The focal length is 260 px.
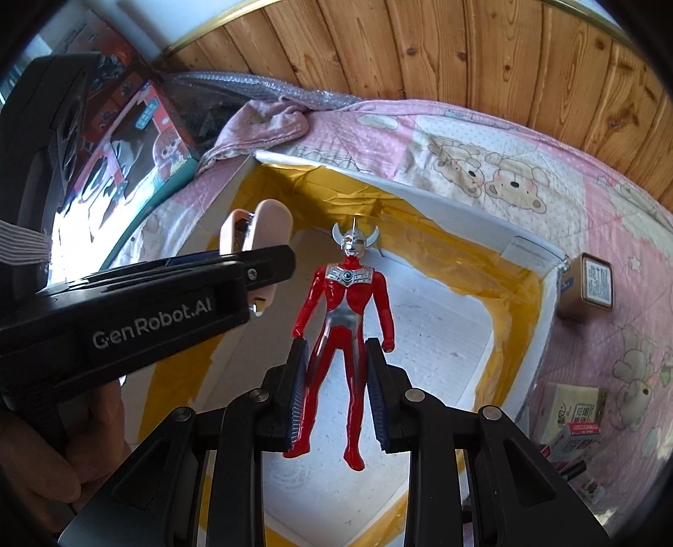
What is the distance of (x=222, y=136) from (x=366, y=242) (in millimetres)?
339

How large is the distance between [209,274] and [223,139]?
35.7 centimetres

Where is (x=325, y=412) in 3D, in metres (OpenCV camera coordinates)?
(-0.007, 0.120, 0.213)

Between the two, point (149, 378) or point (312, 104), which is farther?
point (312, 104)

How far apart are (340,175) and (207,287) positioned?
0.118 meters

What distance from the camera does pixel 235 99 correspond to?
397mm

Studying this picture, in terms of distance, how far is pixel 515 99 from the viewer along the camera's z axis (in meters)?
0.210

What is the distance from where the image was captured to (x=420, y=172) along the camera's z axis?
0.274m

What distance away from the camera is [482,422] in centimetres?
5.9

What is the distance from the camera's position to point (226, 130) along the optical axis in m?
0.332

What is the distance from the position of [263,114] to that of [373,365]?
43.3cm

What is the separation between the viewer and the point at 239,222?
143 millimetres

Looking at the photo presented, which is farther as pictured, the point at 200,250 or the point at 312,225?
the point at 312,225

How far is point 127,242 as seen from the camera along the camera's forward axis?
34.2 centimetres

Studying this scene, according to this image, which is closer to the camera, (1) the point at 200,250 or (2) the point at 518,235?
(2) the point at 518,235

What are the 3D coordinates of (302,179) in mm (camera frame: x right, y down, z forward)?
(-23, -74, 181)

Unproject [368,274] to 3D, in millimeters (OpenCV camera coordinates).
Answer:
(16, -2, 119)

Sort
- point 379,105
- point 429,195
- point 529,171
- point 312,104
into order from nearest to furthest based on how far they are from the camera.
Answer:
point 429,195
point 529,171
point 379,105
point 312,104

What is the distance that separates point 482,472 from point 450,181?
0.922ft

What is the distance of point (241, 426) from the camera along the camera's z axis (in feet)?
0.204

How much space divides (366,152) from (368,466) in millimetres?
353

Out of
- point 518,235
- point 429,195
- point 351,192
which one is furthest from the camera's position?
point 351,192

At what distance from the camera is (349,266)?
4.75 inches
